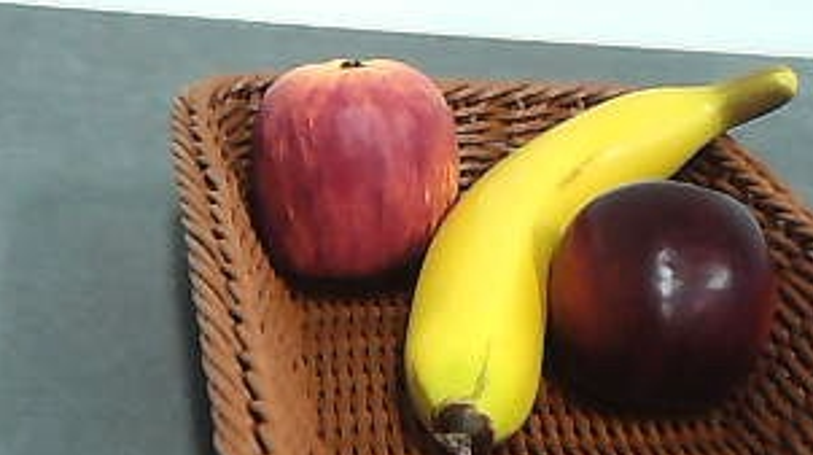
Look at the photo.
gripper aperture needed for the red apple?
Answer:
6.5 cm
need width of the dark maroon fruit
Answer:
6.2 cm
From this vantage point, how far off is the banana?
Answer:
36.7 cm
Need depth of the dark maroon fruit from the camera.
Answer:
33.4 cm
